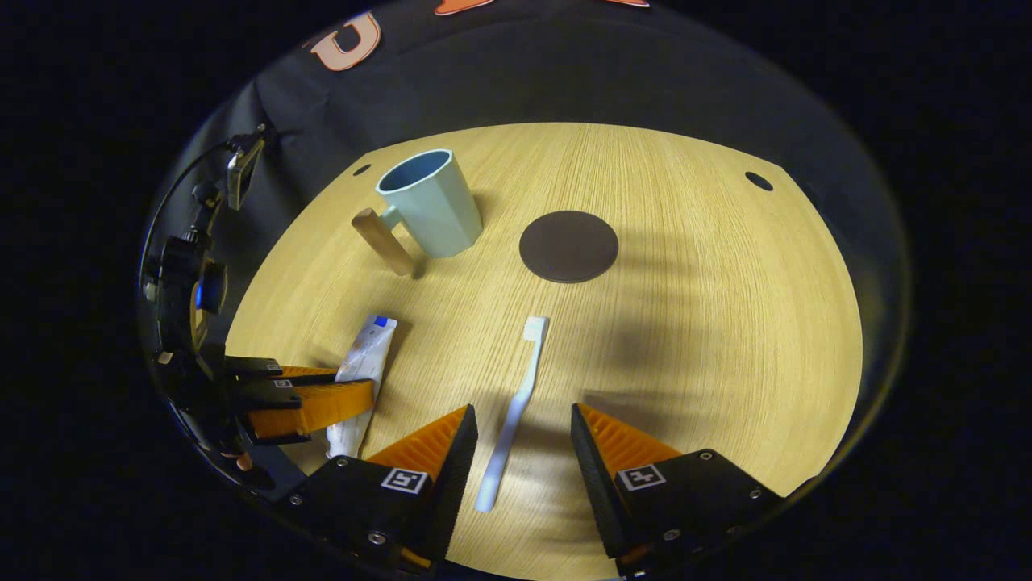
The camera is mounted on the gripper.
How wide do my fingers need to spread to hold the dark round coaster at x=568, y=240? Answer in a sentence.
Answer: The width across the dark round coaster at x=568, y=240 works out to 8.6 cm.
In terms of distance to the camera, which is greater: the dark round coaster at x=568, y=240 or the white toothbrush at x=535, y=325? Answer in a sentence.
Answer: Between the white toothbrush at x=535, y=325 and the dark round coaster at x=568, y=240, the one that lies farther from the camera is the dark round coaster.
Find the distance between the white toothbrush at x=535, y=325 and the dark round coaster at x=568, y=240. Answer in a sentence.
Answer: Measured in 3D, the distance from the white toothbrush at x=535, y=325 to the dark round coaster at x=568, y=240 is 9.2 cm.
